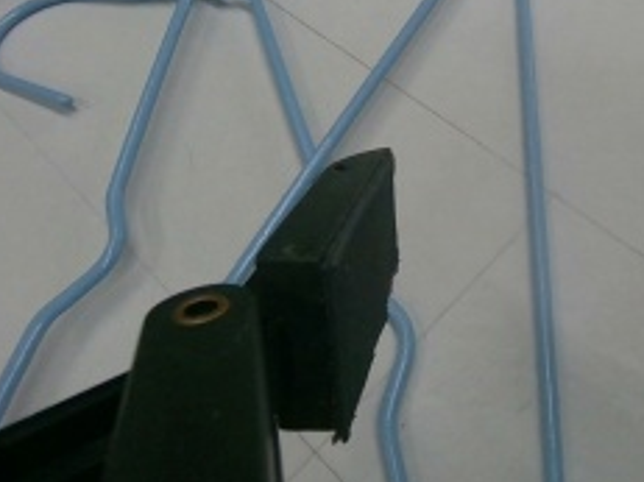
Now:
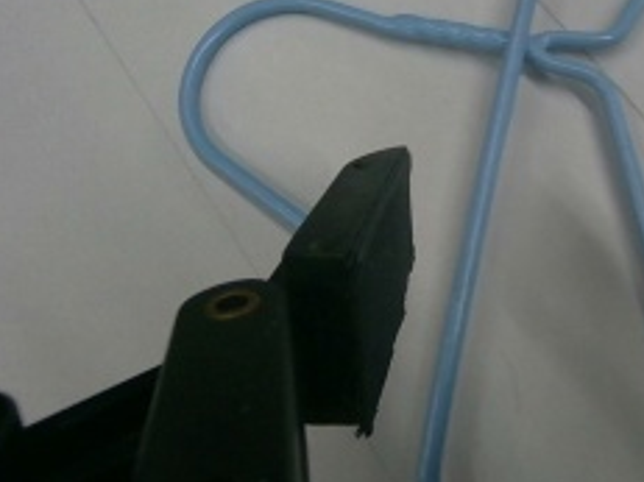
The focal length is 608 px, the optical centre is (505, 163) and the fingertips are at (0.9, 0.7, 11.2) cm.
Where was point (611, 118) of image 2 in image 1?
[260, 14]
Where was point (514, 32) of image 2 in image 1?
out of view
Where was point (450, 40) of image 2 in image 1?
out of view
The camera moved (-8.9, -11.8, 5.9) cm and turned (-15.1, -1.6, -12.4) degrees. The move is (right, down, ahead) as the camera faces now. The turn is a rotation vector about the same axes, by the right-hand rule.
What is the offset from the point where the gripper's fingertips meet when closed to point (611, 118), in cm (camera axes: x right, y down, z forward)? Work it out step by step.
Same point in image 1: (260, 14)
Lens distortion: small
With the camera's turn undone = (260, 14) rotated by (15.1, 1.6, 12.4) degrees = (311, -224)
Shift in y = -224 - 118 = -342 px
Pixels from centre = -224 - 163 = -387 px
Depth = (focal length * move down - pixels from centre * move ahead) / shift = (608 * (-11.8) - (-387) * 5.9) / (-342) = (-7174.4 - (-2283.3)) / (-342) = -4891.1 / (-342) = 14.3 cm
Right of the camera = (x - centre x) * depth / focal length = (611 - 505) * 14.3 / 608 = 2.5 cm
Down from the camera = (y - centre y) * depth / focal length = (118 - 163) * 14.3 / 608 = -1.1 cm
Offset = (right, down, depth) - fingertips = (2.5, -1.1, 14.3) - (0.9, 0.7, 11.2) = (1.6, -1.8, 3.1) cm
Would the fingertips close on that exact spot? no
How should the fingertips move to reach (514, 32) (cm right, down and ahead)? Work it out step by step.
Same point in image 1: out of view, so can't triangulate
Depth by eye ≈ 14.6 cm
Right of the camera = (x - centre x) * depth / focal length = (514 - 505) * 14.6 / 608 = 0.2 cm
Down from the camera = (y - centre y) * depth / focal length = (32 - 163) * 14.6 / 608 = -3.1 cm
Offset = (right, down, depth) - fingertips = (0.2, -3.1, 14.6) - (0.9, 0.7, 11.2) = (-0.7, -3.8, 3.4) cm
Would the fingertips close on that exact spot? no
